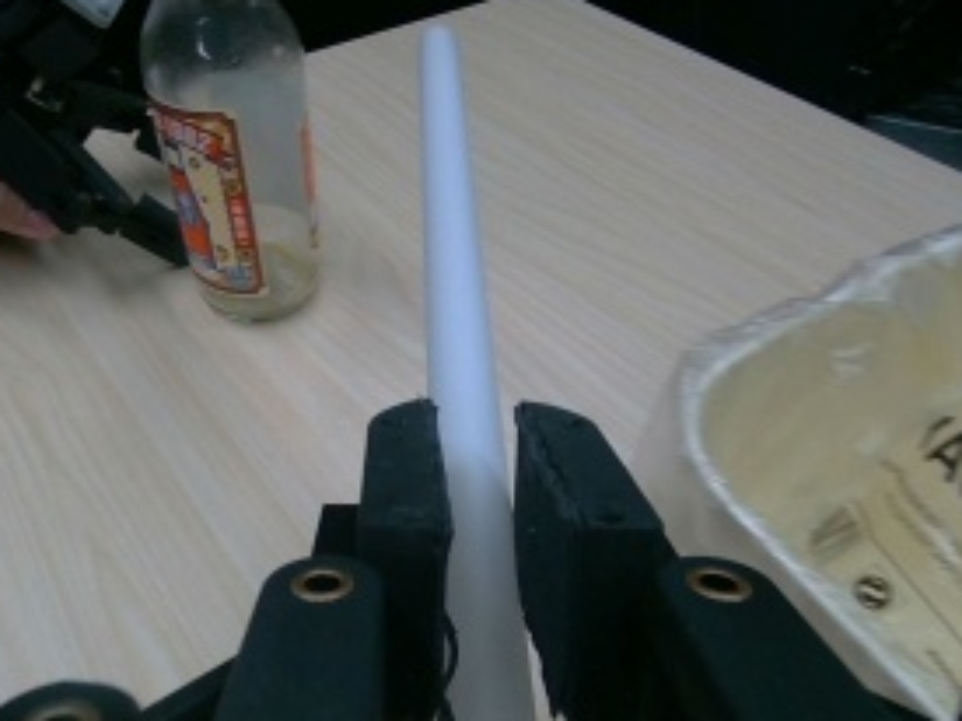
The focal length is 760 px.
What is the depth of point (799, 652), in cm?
6.1
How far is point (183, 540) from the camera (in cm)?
28.6
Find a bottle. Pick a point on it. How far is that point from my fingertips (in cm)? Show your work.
Where the fingertips would meet: at (468, 456), depth ≈ 11.2 cm
Bottle: at (232, 152), depth ≈ 29.9 cm
Forward = object depth - fingertip depth = 29.9 - 11.2 = 18.7 cm
Right of the fingertips ≈ -7.8 cm
Down from the fingertips ≈ -10.9 cm
Total distance = sqrt(forward^2 + right^2 + down^2) = sqrt(18.7^2 + (-7.8)^2 + (-10.9)^2) = 23.0 cm
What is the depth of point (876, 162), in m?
0.474
